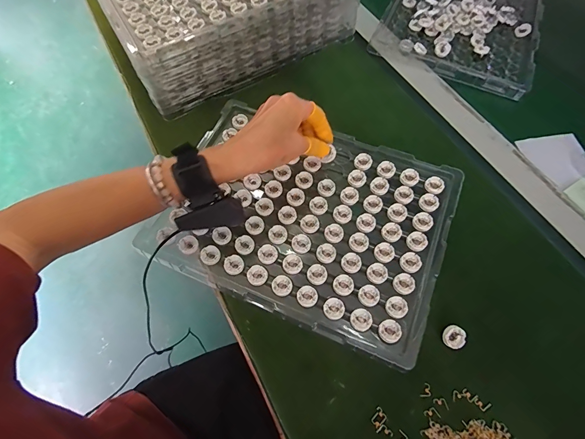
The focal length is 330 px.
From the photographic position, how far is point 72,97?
148.3 cm

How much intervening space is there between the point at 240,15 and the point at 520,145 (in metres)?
0.43

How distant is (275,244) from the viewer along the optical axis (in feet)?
1.30

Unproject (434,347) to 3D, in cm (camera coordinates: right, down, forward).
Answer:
(15.0, 13.5, 34.4)

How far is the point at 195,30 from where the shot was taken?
1.408ft

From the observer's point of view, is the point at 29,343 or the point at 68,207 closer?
the point at 68,207

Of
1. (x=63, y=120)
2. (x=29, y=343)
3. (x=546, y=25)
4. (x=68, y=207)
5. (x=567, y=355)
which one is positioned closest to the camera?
(x=68, y=207)

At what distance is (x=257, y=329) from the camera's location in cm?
36.3

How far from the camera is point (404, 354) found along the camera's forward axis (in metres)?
0.33

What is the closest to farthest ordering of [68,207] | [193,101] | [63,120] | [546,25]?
[68,207], [193,101], [546,25], [63,120]

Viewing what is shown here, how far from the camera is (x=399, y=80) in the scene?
52.5cm

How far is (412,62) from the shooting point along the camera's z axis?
1.744 feet

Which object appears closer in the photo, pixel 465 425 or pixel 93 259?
pixel 465 425

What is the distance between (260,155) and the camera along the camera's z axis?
325 mm

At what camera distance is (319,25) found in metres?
0.51

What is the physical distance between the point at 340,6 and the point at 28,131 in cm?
152.1

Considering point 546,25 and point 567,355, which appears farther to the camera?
point 546,25

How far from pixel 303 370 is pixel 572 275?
12.64 inches

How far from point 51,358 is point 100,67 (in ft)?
4.21

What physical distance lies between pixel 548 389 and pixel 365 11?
58.3cm

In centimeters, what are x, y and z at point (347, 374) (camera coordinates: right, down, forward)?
(5.7, 16.1, 33.8)

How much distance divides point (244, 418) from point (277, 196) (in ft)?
0.95

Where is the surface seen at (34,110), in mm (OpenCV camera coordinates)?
(-1184, -501, 1495)
